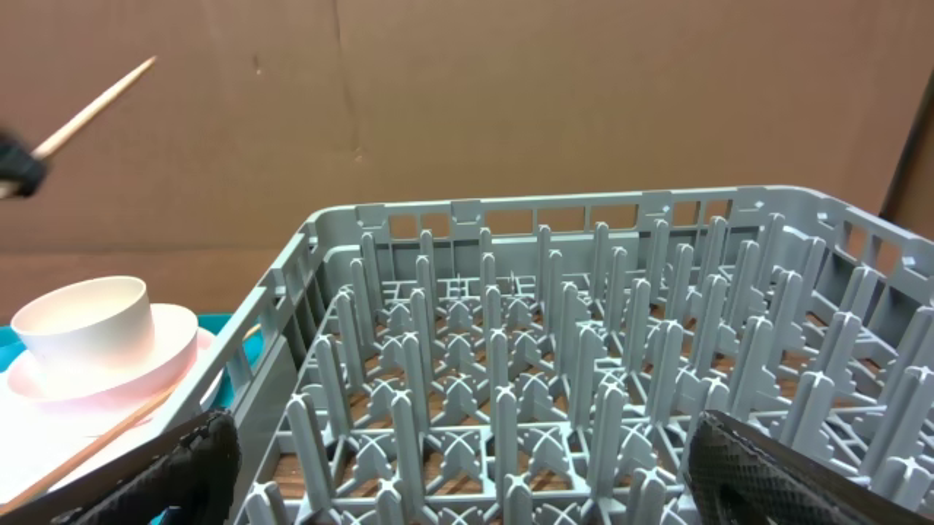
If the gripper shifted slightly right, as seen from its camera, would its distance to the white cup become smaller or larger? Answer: larger
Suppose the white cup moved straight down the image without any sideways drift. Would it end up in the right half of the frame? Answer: no
